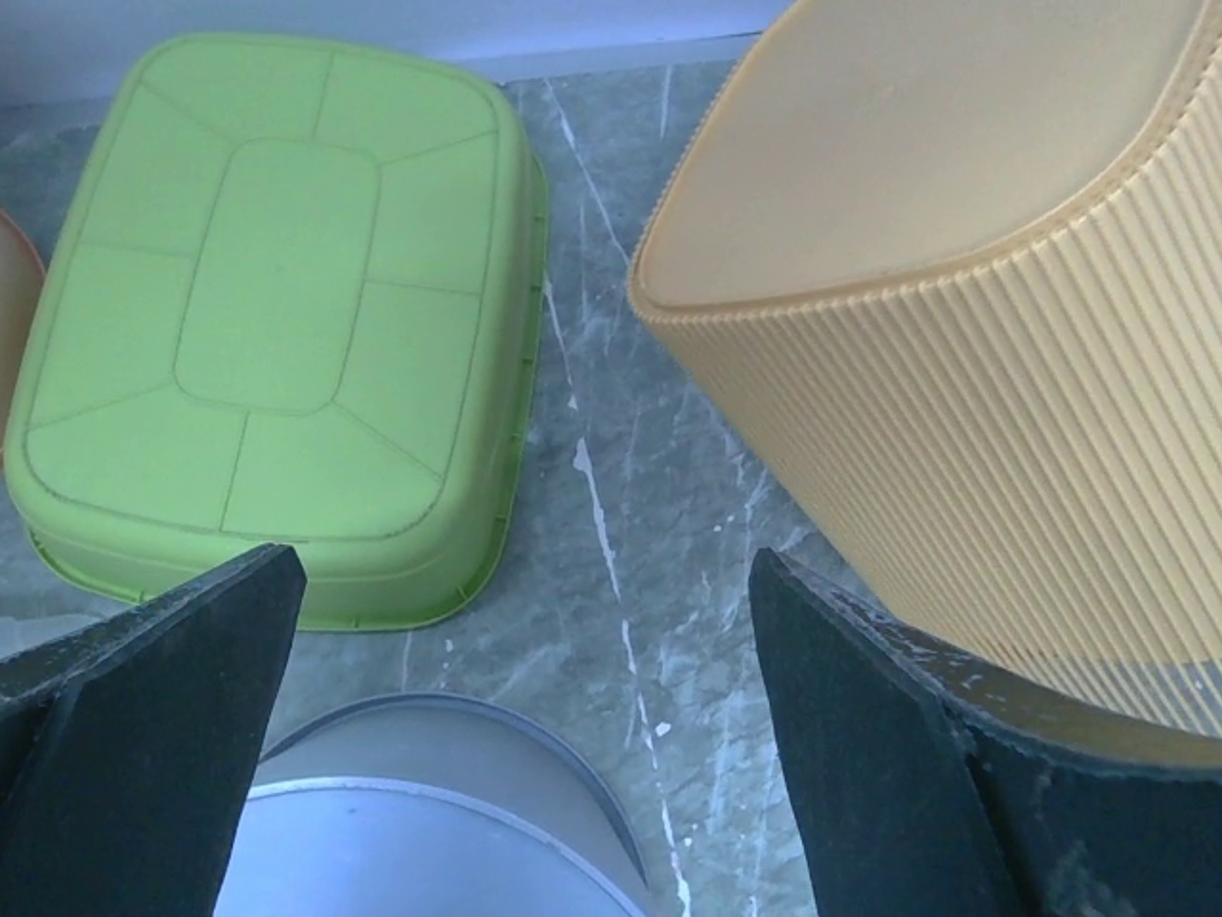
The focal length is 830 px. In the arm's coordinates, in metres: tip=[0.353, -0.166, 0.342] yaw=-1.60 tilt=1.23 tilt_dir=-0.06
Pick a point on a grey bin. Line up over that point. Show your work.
Grey bin: pixel (430, 810)
Spot straight below the gripper: (494, 691)
Gap right in the image ≈ -0.017 m
Gap up in the image ≈ -0.046 m
Image right, in the arm's axes = (cos(yaw), sin(yaw)) = (cos(-1.60), sin(-1.60)) = (-0.029, -1.000)
Image up, in the arm's axes = (-sin(yaw), cos(yaw)) = (1.000, -0.029)
Move = gap right × image right + gap up × image up = -0.017 × (-0.029, -1.000) + (-0.046) × (1.000, -0.029) = (-0.046, 0.018) m
New position = tip + move = (0.353, -0.166) + (-0.046, 0.018) = (0.307, -0.148) m
Distance to move = √((-0.046)² + 0.018²) = 0.049 m
Already lined up (within 0.02 m)? 0.049 ≥ 0.02, so no
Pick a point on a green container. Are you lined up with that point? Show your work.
Green container: pixel (279, 377)
Spot straight below the gripper: (494, 691)
Gap right in the image ≈ -0.116 m
Gap up in the image ≈ 0.148 m
Image right, in the arm's axes = (cos(yaw), sin(yaw)) = (cos(-1.60), sin(-1.60)) = (-0.029, -1.000)
Image up, in the arm's axes = (-sin(yaw), cos(yaw)) = (1.000, -0.029)
Move = gap right × image right + gap up × image up = -0.116 × (-0.029, -1.000) + 0.148 × (1.000, -0.029) = (0.151, 0.112) m
New position = tip + move = (0.353, -0.166) + (0.151, 0.112) = (0.504, -0.054) m
Distance to move = √(0.151² + 0.112²) = 0.188 m
Lined up (within 0.02 m)? 0.188 ≥ 0.02, so no
